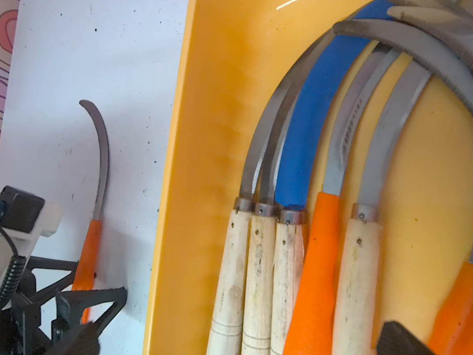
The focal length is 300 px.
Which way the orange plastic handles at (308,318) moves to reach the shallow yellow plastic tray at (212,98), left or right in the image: left.
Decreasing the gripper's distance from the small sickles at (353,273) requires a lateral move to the right.
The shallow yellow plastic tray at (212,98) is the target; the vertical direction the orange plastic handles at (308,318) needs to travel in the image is up.
